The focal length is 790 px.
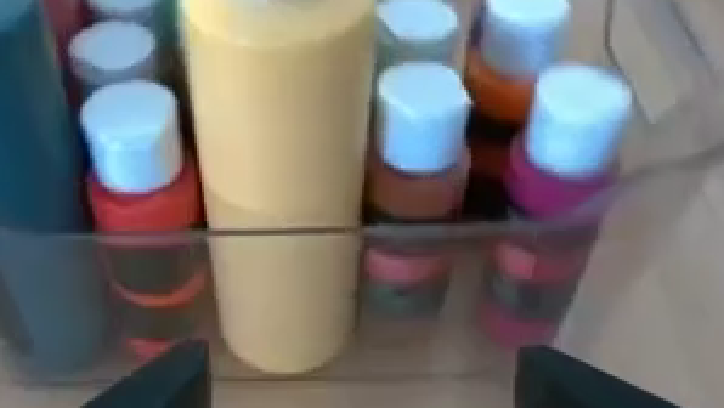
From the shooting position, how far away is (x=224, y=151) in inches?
8.12

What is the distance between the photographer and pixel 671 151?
0.831 feet

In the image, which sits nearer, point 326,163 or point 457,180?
point 326,163

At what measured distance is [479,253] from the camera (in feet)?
0.74

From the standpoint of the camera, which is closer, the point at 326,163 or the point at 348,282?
the point at 326,163

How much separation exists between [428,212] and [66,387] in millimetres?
142

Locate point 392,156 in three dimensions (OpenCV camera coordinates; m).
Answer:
(0.008, -0.014, 0.234)

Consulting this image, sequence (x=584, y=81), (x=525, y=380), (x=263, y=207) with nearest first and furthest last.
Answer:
(x=525, y=380) → (x=263, y=207) → (x=584, y=81)

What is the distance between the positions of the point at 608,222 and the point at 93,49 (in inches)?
6.37

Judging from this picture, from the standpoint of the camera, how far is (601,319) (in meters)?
0.30

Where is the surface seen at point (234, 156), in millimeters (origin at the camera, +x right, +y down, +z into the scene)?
(-34, -12, 205)

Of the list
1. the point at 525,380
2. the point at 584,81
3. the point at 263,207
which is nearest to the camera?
the point at 525,380

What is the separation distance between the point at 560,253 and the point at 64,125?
0.14 meters

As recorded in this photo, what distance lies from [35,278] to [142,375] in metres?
0.14

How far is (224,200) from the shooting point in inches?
8.58

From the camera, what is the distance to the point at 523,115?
0.27m

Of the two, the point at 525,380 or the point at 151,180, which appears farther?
the point at 151,180

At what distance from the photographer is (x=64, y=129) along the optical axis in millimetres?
213

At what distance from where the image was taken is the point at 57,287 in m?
0.22

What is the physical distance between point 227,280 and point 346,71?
0.245 feet

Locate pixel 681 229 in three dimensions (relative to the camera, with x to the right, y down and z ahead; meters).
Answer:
(0.133, 0.011, 0.341)

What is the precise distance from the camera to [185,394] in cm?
8.7

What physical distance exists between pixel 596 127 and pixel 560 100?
0.01 m
